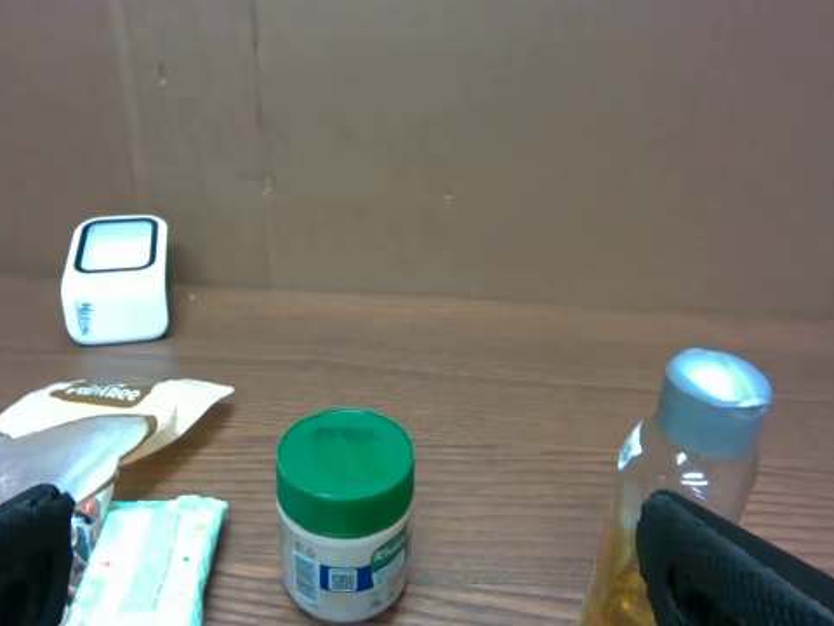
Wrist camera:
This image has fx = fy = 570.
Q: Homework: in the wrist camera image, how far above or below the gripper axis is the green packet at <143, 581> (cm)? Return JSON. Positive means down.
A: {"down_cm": 15.7}
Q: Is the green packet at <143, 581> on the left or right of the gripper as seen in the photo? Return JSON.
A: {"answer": "left"}
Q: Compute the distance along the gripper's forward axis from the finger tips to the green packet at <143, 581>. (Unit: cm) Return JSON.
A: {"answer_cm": 11.7}
